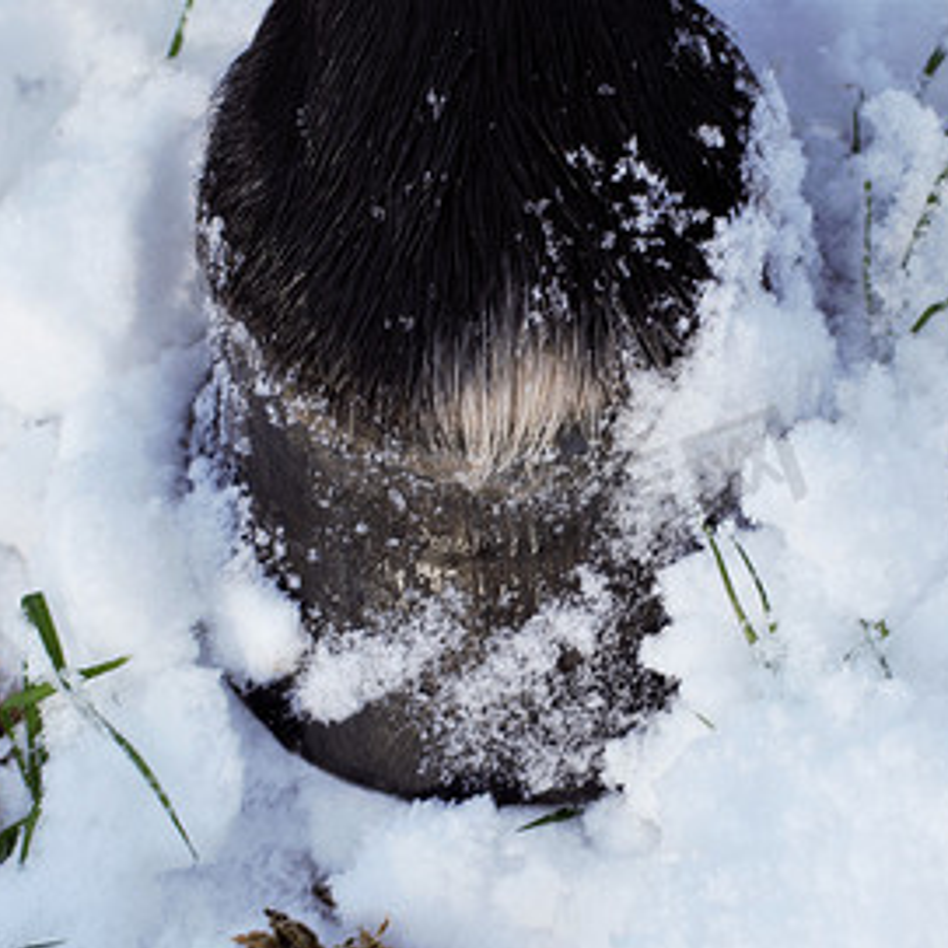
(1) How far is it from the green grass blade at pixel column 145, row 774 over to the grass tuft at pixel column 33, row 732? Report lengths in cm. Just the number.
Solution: 4.3
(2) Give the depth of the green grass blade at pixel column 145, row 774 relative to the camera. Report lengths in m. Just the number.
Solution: 0.712
